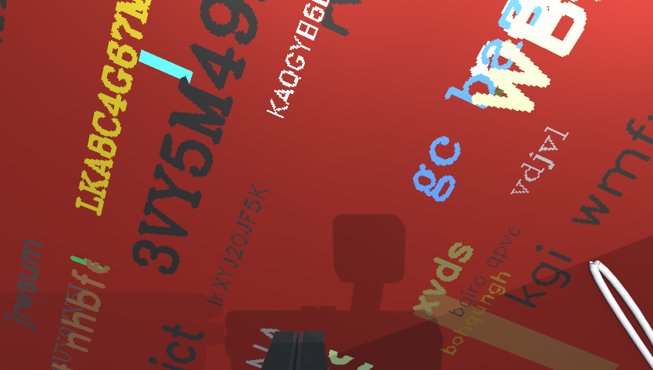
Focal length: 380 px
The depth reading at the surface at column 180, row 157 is 18 cm.
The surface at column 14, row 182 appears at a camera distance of 19 cm.
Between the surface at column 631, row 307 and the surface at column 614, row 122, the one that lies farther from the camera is the surface at column 631, row 307.
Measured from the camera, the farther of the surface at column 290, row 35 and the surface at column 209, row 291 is the surface at column 209, row 291.
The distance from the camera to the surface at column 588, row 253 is 19 cm.
